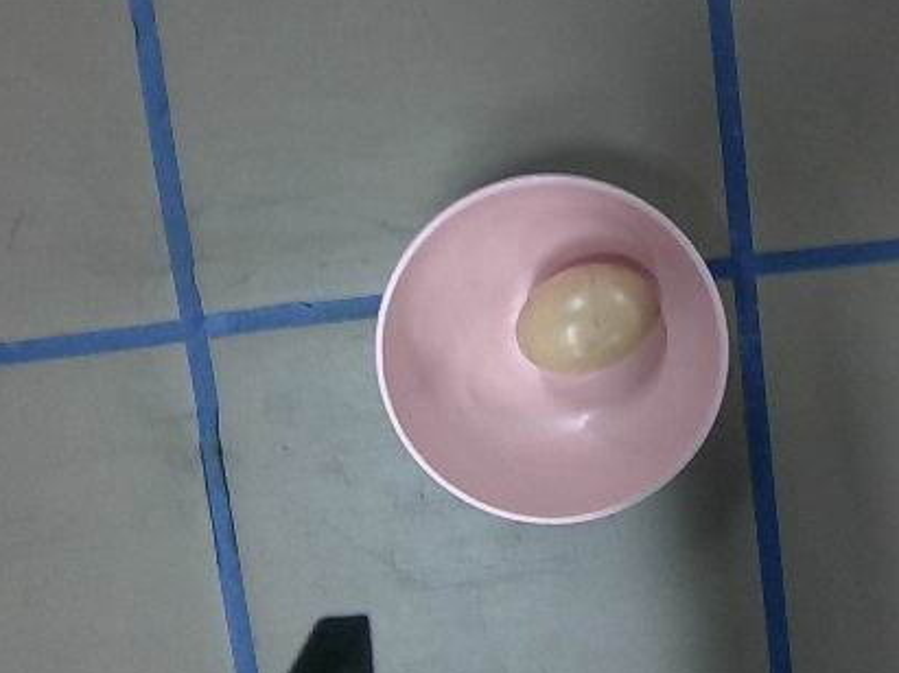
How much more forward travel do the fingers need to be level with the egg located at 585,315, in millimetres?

250 millimetres.

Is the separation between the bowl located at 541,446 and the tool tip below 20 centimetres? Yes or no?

No.

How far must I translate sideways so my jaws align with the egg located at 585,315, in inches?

0.6 inches left.

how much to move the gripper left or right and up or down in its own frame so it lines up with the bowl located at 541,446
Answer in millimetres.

35 millimetres left and 46 millimetres down.

